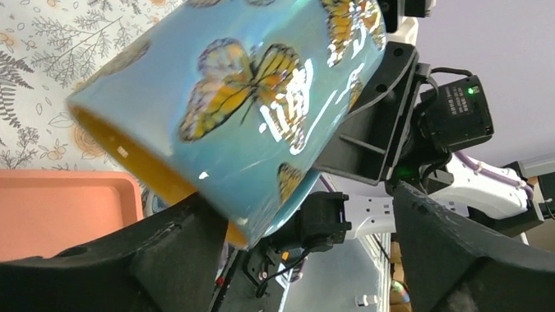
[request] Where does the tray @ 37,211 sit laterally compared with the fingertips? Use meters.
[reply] Left: 0.246 m
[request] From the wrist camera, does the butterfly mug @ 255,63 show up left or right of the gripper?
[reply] Left
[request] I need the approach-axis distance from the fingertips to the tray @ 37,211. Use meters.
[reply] 0.071 m
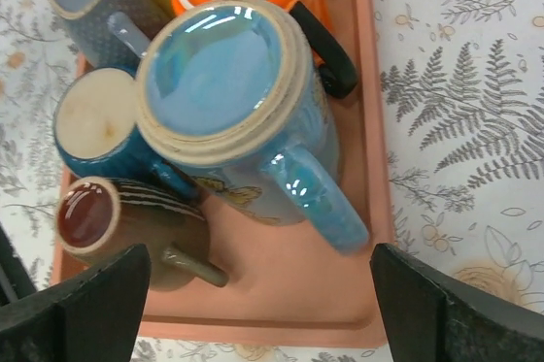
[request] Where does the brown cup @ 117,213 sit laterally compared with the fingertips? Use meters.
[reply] Left: 0.073 m
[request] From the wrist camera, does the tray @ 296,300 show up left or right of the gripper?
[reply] Right
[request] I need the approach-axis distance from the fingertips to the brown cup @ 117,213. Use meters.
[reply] 0.049 m
